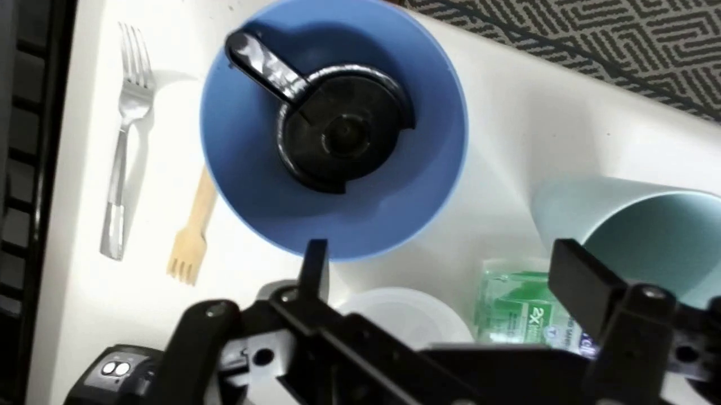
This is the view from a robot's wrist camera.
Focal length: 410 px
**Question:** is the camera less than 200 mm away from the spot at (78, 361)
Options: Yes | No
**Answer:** No

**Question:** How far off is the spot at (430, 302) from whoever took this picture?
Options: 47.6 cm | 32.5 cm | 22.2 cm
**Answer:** 32.5 cm

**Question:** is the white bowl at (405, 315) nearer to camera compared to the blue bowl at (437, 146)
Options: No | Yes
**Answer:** No

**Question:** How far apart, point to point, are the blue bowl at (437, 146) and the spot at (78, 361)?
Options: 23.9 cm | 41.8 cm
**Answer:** 41.8 cm

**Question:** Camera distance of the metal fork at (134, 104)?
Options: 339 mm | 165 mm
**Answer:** 339 mm

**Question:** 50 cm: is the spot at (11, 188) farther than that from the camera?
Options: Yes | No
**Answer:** No

